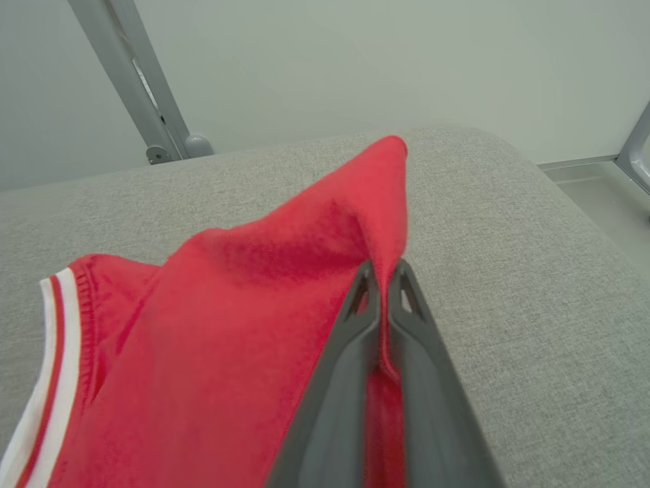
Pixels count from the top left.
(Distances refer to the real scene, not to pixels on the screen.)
**How much distance lies between point 120,242 and point 295,187, point to point?**
5.4 inches.

**Is point 482,83 more in the foreground than point 295,187?**
No.

**I'm trying to tell which is farther from the camera, point 491,211 or point 446,107.**
Point 446,107.

**Point 549,373 closer than 10 inches to the lens?**
Yes.

**Estimate the camera's range to point 505,134.**
27.2 inches.

**Distance of point 120,242 from the lens?**
10.7 inches.

